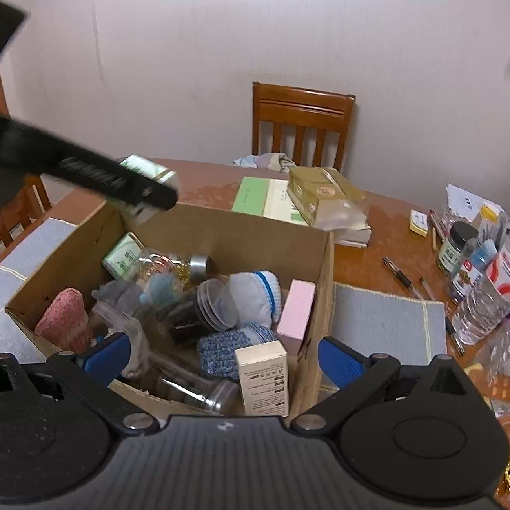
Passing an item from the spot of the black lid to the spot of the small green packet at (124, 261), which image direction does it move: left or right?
left
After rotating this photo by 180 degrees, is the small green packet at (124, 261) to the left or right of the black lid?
right
